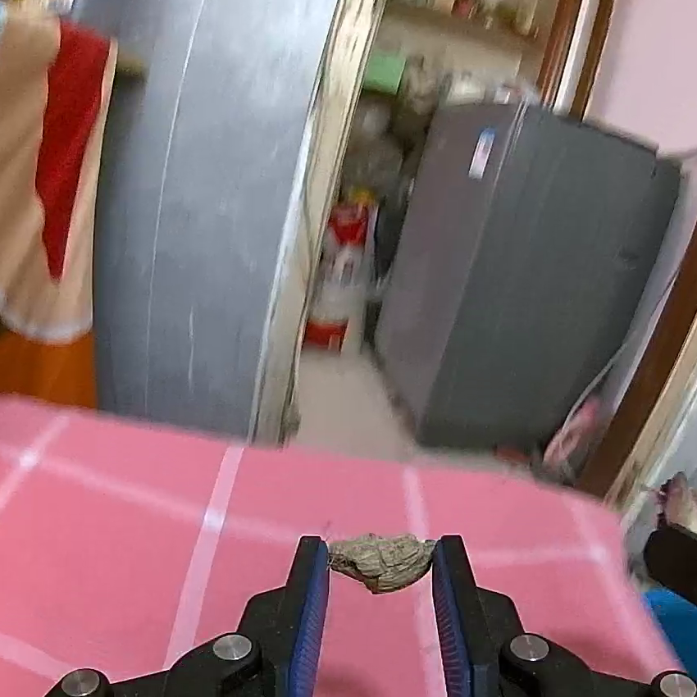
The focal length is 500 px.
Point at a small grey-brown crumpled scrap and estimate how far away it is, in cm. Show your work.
Location: (383, 562)
Edges: (380, 594), (381, 536)
Size in pixels = √((381 - 380)² + (594 - 536)²) = 58 px
Physical size ≈ 1.5 cm
Depth = focal length × physical size / size in pixels = 500 × 1.5 / 58 = 12.9 cm
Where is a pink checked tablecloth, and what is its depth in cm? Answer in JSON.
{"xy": [61, 609], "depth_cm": 16.0}
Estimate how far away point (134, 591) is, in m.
0.182
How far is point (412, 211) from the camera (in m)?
1.301
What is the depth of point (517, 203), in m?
0.911
